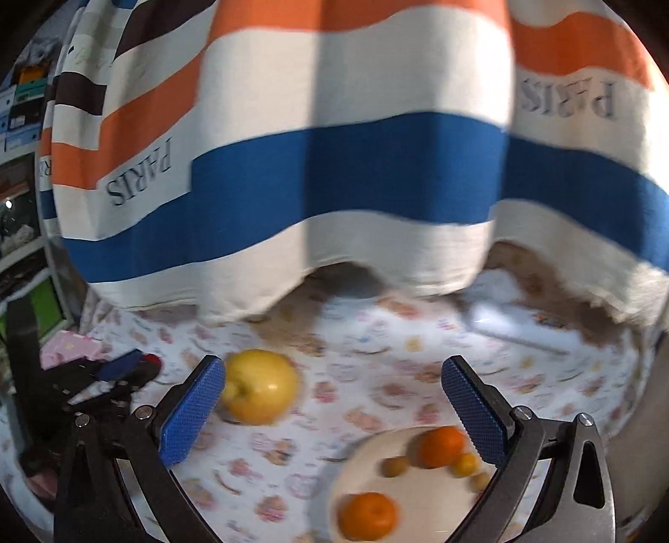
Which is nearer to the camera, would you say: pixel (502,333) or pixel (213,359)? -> Depth-wise, of pixel (502,333) and pixel (213,359), the nearer is pixel (213,359).
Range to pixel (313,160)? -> In this image, the depth of pixel (313,160) is roughly 16.7 cm.
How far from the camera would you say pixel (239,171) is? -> Pixel (239,171) is at a depth of 13.5 cm.
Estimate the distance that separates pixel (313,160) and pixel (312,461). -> The vector from pixel (313,160) to pixel (312,461) has a length of 28.7 cm.
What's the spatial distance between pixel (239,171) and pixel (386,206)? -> The estimated distance from pixel (386,206) to pixel (239,171) is 9.2 cm.
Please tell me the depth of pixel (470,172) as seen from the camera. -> Pixel (470,172) is at a depth of 12.3 cm.
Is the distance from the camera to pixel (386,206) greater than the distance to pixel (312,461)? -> No
